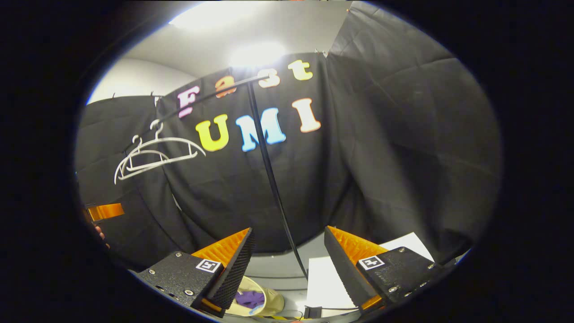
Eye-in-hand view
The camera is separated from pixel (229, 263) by 7.7 centimetres.
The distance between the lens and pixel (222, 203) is 113.8 centimetres.
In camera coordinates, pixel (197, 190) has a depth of 113.2 centimetres.
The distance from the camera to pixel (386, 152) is 64.1 centimetres.
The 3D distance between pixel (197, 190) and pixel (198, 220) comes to 37.2 centimetres.
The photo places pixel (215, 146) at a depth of 119.3 centimetres.
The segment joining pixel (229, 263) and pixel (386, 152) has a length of 81.9 centimetres.
